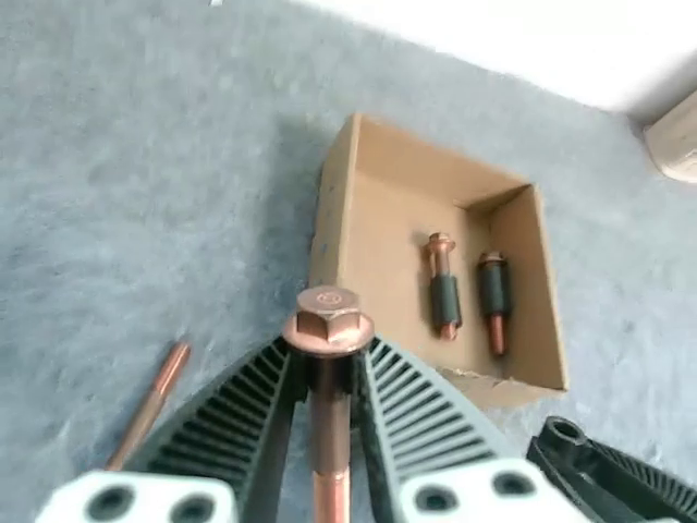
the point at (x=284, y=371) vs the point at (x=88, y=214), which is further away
point at (x=88, y=214)
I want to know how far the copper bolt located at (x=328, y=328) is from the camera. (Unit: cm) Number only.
11.1
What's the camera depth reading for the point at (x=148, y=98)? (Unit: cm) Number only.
31.8
